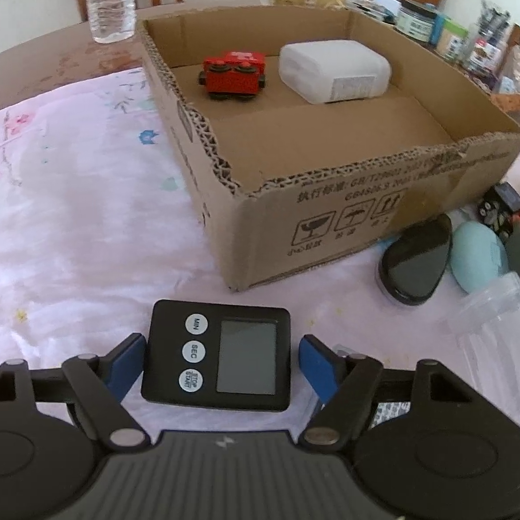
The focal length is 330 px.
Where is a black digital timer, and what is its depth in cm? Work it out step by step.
Pixel: (209, 355)
Edge pixels: (146, 350), (289, 361)
Size in pixels = √((289 - 146)² + (361 - 350)²) = 143 px
True size ≈ 6.1 cm
Distance from the camera = focal length × true size / size in pixels = 330 × 6.1 / 143 = 14.1 cm
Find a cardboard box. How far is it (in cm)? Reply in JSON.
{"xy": [293, 185], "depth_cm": 11.1}
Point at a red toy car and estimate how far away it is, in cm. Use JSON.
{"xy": [236, 75], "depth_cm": 22.9}
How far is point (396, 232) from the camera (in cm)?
18.8
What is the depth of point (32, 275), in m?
0.171
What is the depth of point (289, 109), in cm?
23.4
